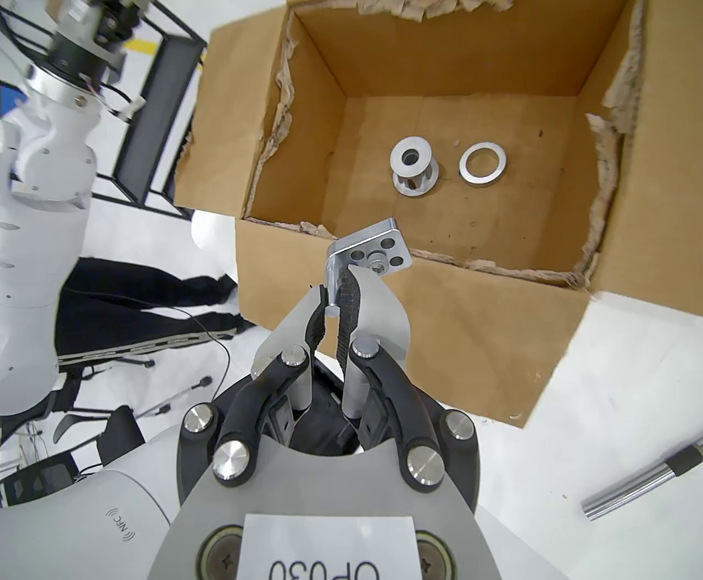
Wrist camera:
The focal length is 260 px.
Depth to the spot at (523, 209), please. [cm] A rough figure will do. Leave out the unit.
29

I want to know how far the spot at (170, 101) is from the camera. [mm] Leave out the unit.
1083

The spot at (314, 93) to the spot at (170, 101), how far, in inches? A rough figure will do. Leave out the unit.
44

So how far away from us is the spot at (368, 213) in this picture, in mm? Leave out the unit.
392

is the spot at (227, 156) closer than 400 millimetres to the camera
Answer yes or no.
yes

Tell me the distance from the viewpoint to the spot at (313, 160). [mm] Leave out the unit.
378

